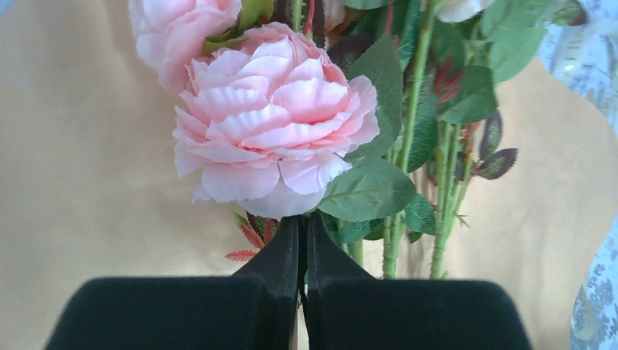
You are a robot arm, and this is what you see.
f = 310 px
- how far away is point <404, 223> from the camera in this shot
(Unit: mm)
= 199
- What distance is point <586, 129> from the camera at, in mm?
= 345
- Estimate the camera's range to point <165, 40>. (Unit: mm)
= 111
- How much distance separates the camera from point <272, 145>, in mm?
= 100
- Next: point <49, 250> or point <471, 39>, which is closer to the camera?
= point <49, 250>
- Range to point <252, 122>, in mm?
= 97
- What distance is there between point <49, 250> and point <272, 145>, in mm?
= 117
